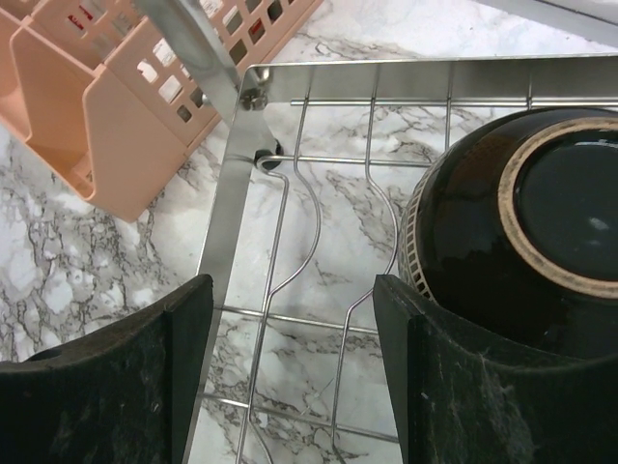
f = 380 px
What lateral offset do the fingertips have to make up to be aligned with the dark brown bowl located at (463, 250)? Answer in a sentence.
To be in line with the dark brown bowl located at (463, 250), the fingertips should slide 0.055 m right.
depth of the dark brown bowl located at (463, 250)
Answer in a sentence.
As far as I can tell, the dark brown bowl located at (463, 250) is 0.120 m from the camera.
